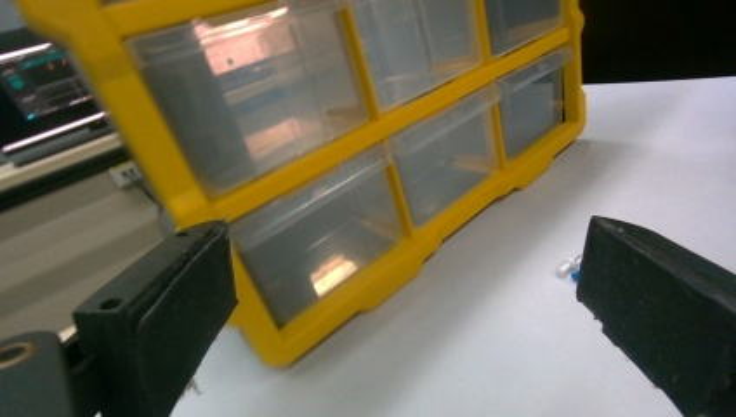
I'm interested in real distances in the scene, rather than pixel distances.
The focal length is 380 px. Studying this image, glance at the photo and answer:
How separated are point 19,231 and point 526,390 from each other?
4.735 ft

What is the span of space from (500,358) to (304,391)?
0.114m

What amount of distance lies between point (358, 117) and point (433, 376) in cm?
16.0

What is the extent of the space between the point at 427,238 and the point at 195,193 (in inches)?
6.63

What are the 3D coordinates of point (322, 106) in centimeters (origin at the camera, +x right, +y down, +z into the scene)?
(-2.6, -6.0, 22.4)

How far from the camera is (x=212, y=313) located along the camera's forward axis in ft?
0.268

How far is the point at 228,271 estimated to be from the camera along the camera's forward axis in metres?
0.090

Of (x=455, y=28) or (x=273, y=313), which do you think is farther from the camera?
(x=455, y=28)

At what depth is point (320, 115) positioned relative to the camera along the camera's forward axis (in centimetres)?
22.4

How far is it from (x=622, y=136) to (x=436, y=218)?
0.798 ft

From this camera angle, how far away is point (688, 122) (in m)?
0.375

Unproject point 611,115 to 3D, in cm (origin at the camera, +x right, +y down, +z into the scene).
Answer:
(29.0, -10.9, 44.0)

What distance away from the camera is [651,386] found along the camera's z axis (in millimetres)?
172

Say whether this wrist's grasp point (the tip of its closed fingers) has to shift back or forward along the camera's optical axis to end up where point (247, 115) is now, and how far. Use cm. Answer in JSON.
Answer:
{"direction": "forward", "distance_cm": 8.6}

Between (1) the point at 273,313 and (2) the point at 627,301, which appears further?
(1) the point at 273,313

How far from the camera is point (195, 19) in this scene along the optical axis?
0.566ft

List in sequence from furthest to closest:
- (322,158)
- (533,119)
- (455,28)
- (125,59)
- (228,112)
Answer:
(533,119) > (455,28) > (322,158) > (228,112) > (125,59)

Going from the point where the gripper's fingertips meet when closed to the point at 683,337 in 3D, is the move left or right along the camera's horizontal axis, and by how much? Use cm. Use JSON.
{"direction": "right", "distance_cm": 4.6}

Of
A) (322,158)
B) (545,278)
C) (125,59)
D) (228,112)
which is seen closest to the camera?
(125,59)

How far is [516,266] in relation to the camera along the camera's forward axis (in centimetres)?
26.4

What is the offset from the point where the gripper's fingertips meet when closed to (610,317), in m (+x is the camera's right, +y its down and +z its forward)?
(0.044, 0.018, -0.029)

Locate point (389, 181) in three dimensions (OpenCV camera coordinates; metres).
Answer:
(0.016, -0.019, 0.268)

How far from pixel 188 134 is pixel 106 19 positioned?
5.5cm

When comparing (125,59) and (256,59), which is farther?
(256,59)

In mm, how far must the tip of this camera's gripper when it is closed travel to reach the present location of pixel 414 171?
176

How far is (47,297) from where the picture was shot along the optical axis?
1.172 meters

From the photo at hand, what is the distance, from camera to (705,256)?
0.228 meters
